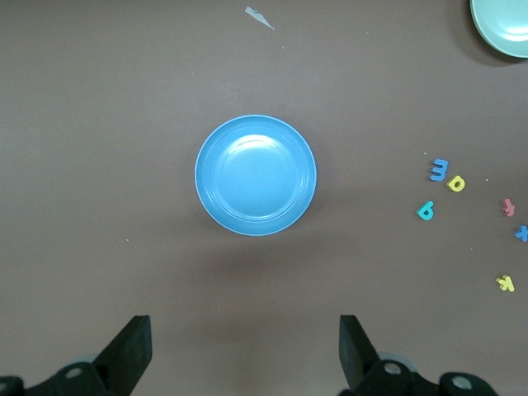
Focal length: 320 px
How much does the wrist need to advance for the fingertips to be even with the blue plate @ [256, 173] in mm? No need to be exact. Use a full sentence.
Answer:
Measured along the approach axis, the fingertips are short of the blue plate @ [256, 173] by 381 mm.
